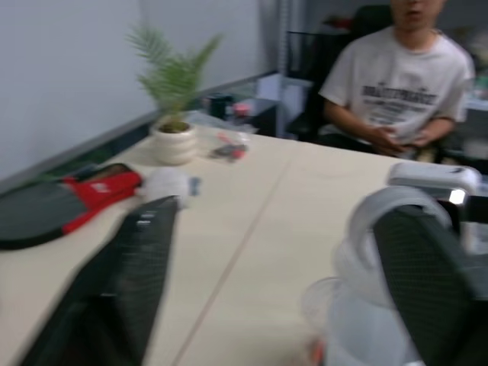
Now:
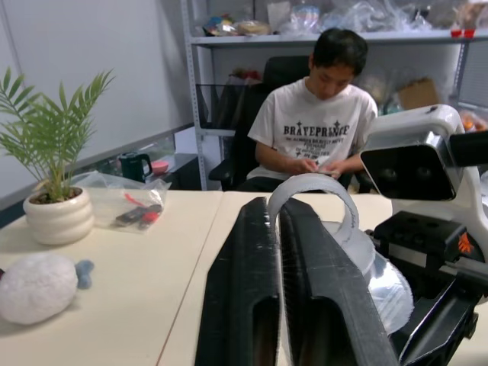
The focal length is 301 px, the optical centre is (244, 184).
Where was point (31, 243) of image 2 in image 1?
[153, 160]
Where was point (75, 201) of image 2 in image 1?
[186, 134]
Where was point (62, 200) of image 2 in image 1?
[179, 132]
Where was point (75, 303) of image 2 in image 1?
[187, 204]
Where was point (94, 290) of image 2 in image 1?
[198, 199]
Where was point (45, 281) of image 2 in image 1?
[173, 185]
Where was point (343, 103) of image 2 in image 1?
[437, 67]
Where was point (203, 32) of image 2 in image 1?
out of view
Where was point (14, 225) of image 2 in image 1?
[142, 145]
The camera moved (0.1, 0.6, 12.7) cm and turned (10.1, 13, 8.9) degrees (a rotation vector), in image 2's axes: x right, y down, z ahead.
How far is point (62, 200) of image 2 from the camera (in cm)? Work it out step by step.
Match in image 1: (179, 132)
Lens distortion: small
With the camera's turn undone = (179, 132) rotated by (-10.1, -13, -8.9) degrees = (100, 201)
Shift in x = 100 - 62 = 38 px
Pixels from centre = 100 - 244 = -144 px
Depth = (focal length * move right - pixels from centre * move ahead) / shift = (301 * 0.1 - (-144) * 12.7) / 38 = (30.1 - (-1828.8)) / 38 = 1858.9 / 38 = 48.9 cm
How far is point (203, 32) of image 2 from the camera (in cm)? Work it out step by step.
Match in image 1: out of view, so can't triangulate
Depth: about 159.0 cm
